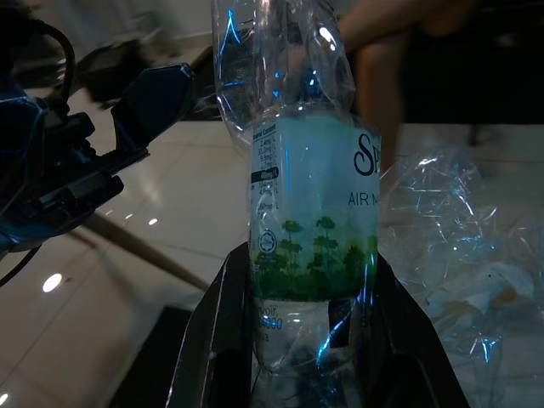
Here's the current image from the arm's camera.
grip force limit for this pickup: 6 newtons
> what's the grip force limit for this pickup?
the grip force limit is 6 newtons.
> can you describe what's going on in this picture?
a clear plastic bottle with a pale blue and green label is right in front of the camera, between dark gripper fingers. there's a shiny tiled floor below, with some clear plastic on the right and a dark mechanical-looking device on the left. part of a person's bare limb shows near the top.
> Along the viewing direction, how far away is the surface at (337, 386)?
0.077 meters.
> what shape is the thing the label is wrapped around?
it's roughly a cylinder.
